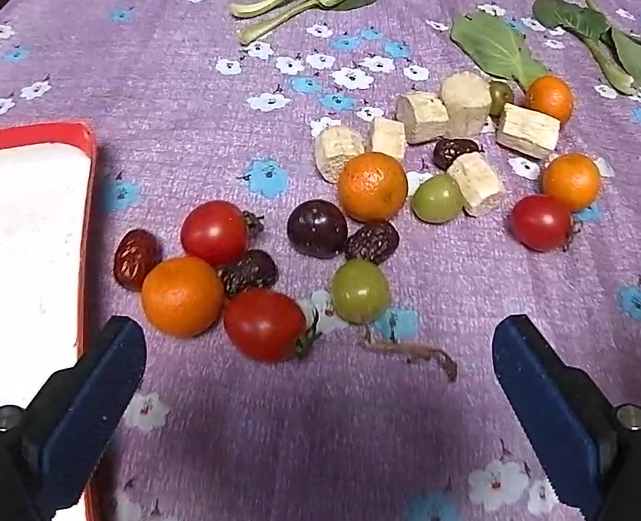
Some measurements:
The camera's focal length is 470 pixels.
At what distance from the camera does the spot at pixel <570, 481> appear? Use a full sentence. The z-distance from the camera to the spot at pixel <570, 481> is 7.2 cm.
From where this photo was taken, how far away is the spot at pixel <93, 323>? Use a full sentence. Measured from the camera, the spot at pixel <93, 323> is 20.4 cm away.
Say the depth of the spot at pixel <72, 426>. Use a full sentence. Relative to the camera, the spot at pixel <72, 426> sits at a depth of 7.5 cm.
Estimate the camera's range to the spot at pixel <249, 440>. Use a full sentence. The depth of the spot at pixel <249, 440> is 18.2 cm.
what depth is the spot at pixel <268, 361> at
Use a full sentence. The distance between the camera and the spot at pixel <268, 361> comes out to 19.0 cm.
The spot at pixel <472, 317> or the spot at pixel <107, 363>: which one is nearer the camera? Use a full sentence. Of the spot at pixel <472, 317> and the spot at pixel <107, 363>, the lower depth value goes to the spot at pixel <107, 363>.
